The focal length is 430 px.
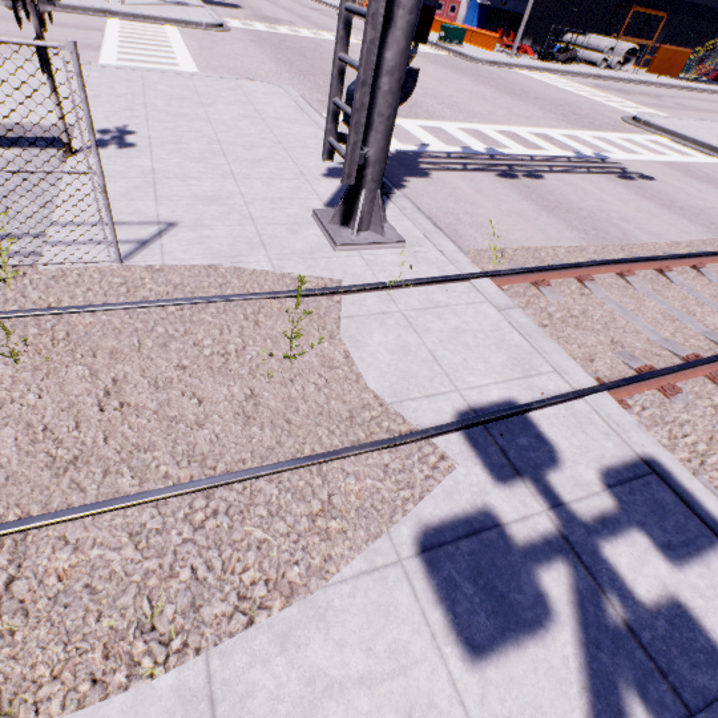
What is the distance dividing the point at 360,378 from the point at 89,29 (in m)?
19.9

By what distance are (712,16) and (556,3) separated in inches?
723

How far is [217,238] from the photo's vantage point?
5.41 metres

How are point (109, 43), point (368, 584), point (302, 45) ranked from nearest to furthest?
point (368, 584)
point (109, 43)
point (302, 45)

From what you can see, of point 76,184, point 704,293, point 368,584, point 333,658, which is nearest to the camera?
point 333,658

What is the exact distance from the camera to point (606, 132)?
16.2 meters

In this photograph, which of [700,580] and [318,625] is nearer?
[318,625]

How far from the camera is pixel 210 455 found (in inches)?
122

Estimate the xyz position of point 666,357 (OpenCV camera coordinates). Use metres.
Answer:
(3.80, -0.04, 5.49)

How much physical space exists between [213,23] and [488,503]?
2538 cm

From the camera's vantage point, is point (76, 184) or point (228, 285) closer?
point (228, 285)

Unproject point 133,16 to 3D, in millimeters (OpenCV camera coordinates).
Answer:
(-10466, -15878, 18320)

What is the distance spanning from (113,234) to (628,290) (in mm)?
7116

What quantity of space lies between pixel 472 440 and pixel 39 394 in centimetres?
352

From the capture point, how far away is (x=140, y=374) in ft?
11.5

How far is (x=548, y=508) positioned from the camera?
3424mm

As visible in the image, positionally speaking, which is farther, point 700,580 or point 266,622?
point 700,580

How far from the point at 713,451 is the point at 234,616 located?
4.71 meters

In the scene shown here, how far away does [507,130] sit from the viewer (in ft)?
45.0

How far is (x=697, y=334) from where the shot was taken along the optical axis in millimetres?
6066

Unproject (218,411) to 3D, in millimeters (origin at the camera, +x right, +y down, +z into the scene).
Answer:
(-1139, 415, 3406)

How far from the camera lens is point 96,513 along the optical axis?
2.63 meters

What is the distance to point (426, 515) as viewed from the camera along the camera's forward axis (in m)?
3.18
